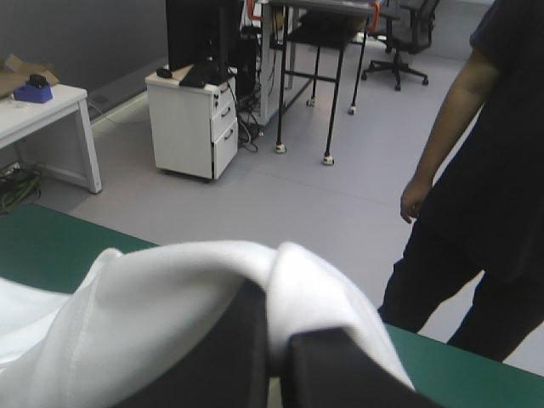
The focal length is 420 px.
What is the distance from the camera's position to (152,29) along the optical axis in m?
3.719

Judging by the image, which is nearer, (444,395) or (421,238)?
(444,395)

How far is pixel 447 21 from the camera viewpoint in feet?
15.520

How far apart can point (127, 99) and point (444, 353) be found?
3.275 m

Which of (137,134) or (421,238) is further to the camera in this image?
(137,134)

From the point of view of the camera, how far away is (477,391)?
0.673 meters

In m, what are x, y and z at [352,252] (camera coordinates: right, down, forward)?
(0.424, 0.353, 2.187)

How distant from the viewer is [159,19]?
3.771 meters

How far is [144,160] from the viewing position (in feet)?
9.349

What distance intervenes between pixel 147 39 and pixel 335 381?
3.990 meters

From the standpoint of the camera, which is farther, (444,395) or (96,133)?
(96,133)

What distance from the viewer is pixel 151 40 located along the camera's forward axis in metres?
3.746

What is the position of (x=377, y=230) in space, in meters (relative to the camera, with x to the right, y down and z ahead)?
(0.597, 0.260, 2.350)

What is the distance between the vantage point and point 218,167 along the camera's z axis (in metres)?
2.648

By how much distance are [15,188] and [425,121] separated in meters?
3.113

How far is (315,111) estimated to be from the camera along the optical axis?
3724 millimetres

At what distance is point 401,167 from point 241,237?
136.9 centimetres

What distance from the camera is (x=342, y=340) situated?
80 millimetres

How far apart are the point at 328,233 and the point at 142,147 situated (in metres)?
1.512

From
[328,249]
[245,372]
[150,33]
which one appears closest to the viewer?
[245,372]

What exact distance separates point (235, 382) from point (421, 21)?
472.7 centimetres

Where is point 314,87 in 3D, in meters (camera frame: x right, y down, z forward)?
(0.412, -0.920, 4.011)

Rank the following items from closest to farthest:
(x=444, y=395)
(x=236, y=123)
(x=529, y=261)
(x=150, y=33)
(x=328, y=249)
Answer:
(x=444, y=395), (x=529, y=261), (x=328, y=249), (x=236, y=123), (x=150, y=33)
